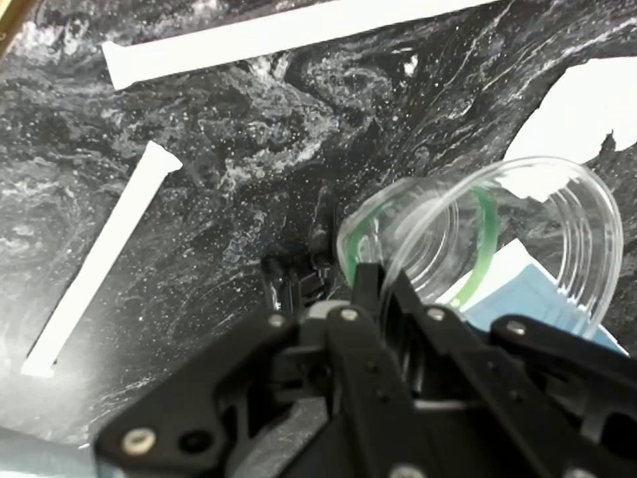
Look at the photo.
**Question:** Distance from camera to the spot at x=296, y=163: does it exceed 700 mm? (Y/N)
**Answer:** N

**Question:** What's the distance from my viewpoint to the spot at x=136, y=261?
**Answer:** 351 mm

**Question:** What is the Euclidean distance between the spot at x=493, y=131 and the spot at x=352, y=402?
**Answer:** 299 mm

